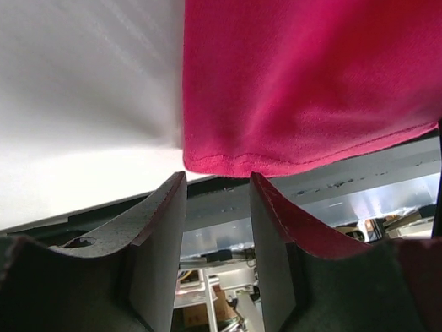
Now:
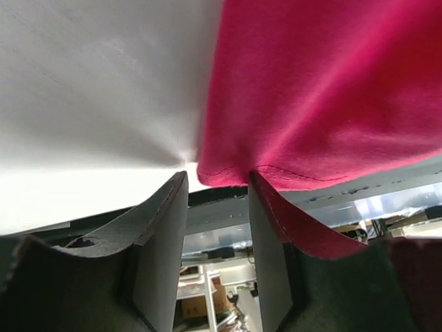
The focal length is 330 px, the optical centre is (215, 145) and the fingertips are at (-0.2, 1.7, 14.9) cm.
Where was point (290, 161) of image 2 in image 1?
[266, 146]
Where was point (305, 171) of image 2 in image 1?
[281, 154]
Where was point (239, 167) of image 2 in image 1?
[221, 154]
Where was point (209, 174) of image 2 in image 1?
[193, 160]
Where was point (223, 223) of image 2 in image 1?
[216, 219]
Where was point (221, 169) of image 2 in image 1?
[204, 156]
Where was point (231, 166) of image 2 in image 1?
[213, 153]
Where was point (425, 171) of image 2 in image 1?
[406, 163]
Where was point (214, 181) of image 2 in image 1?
[198, 167]
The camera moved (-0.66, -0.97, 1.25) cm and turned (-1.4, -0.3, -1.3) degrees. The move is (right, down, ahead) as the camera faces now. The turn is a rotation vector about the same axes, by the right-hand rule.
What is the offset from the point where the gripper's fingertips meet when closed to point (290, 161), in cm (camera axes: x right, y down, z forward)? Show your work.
Match in image 1: (266, 146)
Lens distortion: small
Corrected for the turn = (266, 146) rotated by (1.4, 0.3, 1.3) degrees = (268, 139)
Parallax in x = 268 - 290 = -22 px
Pixels from centre = 268 - 215 = 53 px
Depth = (focal length * move right - pixels from centre * move ahead) / parallax = (330 * (-0.66) - 53 * 1.25) / (-22) = (-217.8 - 66.25) / (-22) = -284.05 / (-22) = 12.9 cm
Right of the camera = (x - centre x) * depth / focal length = (290 - 215) * 12.9 / 330 = 2.9 cm
Down from the camera = (y - centre y) * depth / focal length = (161 - 145) * 12.9 / 330 = 0.6 cm
Offset = (right, down, depth) - fingertips = (2.9, 0.6, 12.9) - (-0.2, 1.7, 14.9) = (3.1, -1.1, -2.0) cm
Would closing now pinch that exact spot? no
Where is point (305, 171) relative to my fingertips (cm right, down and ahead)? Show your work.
Match in image 1: (281, 154)
Lens distortion: small
Corrected for the turn = (281, 154) rotated by (1.4, 0.3, 1.3) degrees = (283, 147)
Parallax in y = 147 - 171 = -24 px
Pixels from centre = 147 - 145 = 2 px
Depth = (focal length * move down - pixels from centre * move ahead) / parallax = (330 * (-0.97) - 2 * 1.25) / (-24) = (-320.1 - 2.5) / (-24) = -322.6 / (-24) = 13.4 cm
Right of the camera = (x - centre x) * depth / focal length = (305 - 215) * 13.4 / 330 = 3.7 cm
Down from the camera = (y - centre y) * depth / focal length = (171 - 145) * 13.4 / 330 = 1.1 cm
Offset = (right, down, depth) - fingertips = (3.7, 1.1, 13.4) - (-0.2, 1.7, 14.9) = (3.9, -0.6, -1.5) cm
Would closing now pinch that exact spot? maybe
